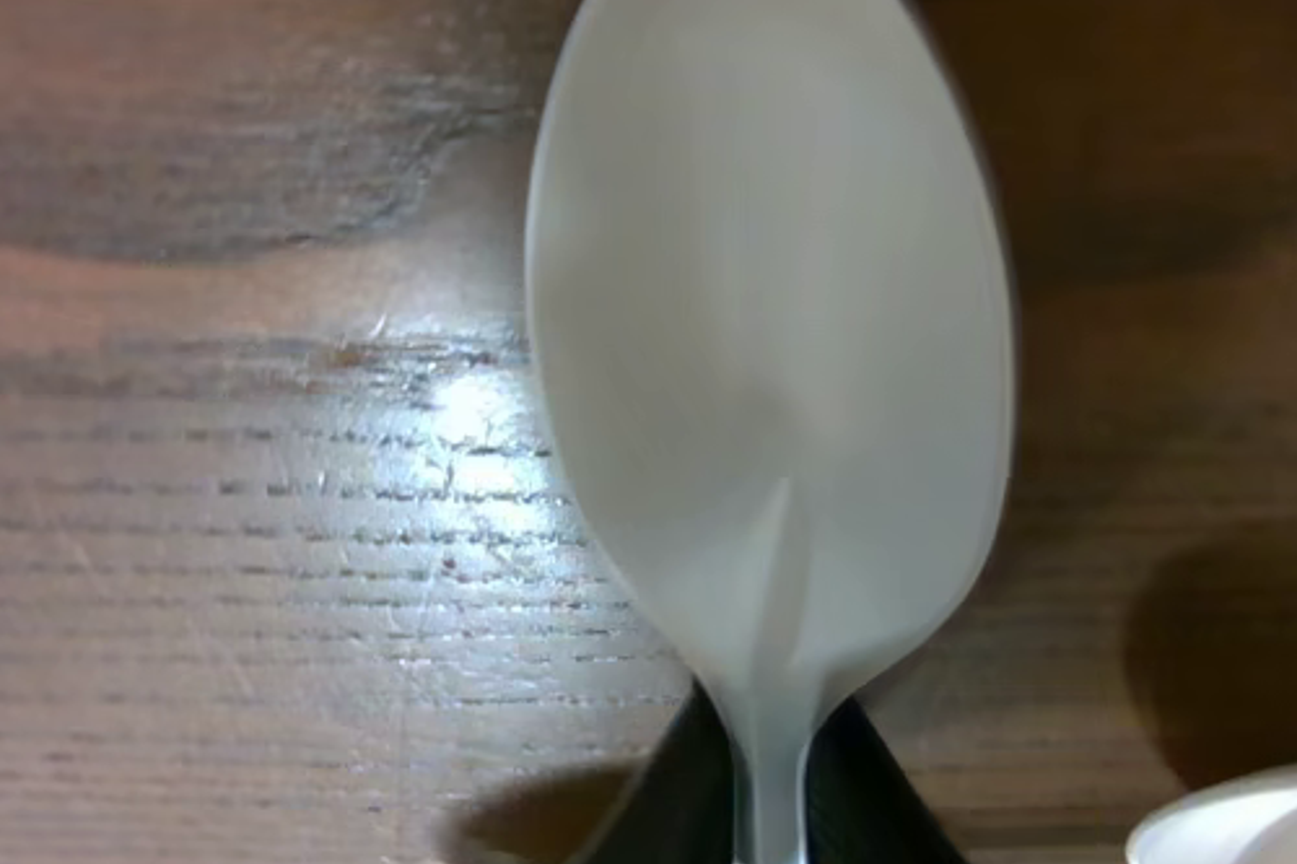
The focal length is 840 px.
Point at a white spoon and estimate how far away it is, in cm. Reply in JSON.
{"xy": [766, 260], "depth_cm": 6.7}
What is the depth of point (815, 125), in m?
0.063
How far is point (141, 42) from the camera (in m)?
0.062
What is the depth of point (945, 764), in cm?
10.0
